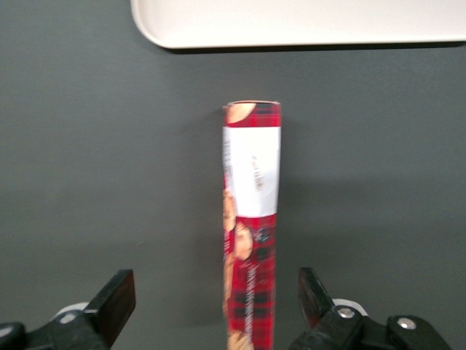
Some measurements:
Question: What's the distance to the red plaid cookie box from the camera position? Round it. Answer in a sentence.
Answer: The depth is 23 cm.

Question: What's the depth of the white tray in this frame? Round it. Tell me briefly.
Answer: Around 28 cm.

